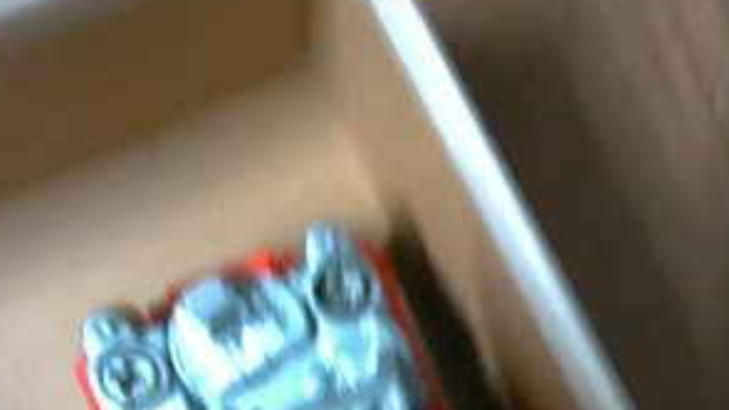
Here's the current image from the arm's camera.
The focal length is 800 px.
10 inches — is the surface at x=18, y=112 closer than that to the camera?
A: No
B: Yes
B
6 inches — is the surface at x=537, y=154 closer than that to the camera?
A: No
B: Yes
A
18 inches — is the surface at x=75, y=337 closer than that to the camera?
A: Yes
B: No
A
